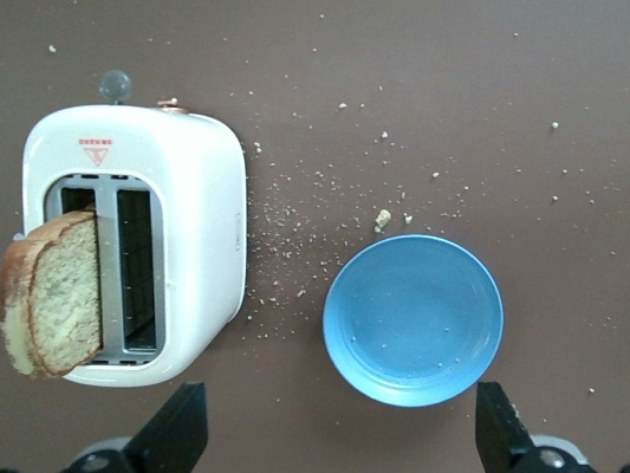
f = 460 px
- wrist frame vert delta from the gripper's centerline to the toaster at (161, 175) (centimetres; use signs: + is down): -7.9
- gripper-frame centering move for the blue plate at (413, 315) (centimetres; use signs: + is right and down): 5.7, 7.7
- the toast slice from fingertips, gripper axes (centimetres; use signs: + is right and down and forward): -20.1, -0.8, 13.4
